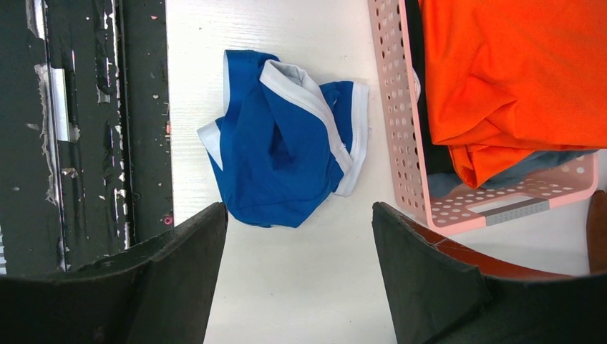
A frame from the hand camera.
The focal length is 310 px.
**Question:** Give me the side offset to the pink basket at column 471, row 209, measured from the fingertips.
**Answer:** Roughly 19cm right for the pink basket.

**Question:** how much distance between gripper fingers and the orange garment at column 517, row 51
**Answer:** Close to 27cm.

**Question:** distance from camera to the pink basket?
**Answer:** The pink basket sits about 33cm away.

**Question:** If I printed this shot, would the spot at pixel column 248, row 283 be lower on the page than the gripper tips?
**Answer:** Yes.

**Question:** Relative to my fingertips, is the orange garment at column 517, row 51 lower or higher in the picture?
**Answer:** In the picture, the orange garment at column 517, row 51 appears higher than the fingertips.

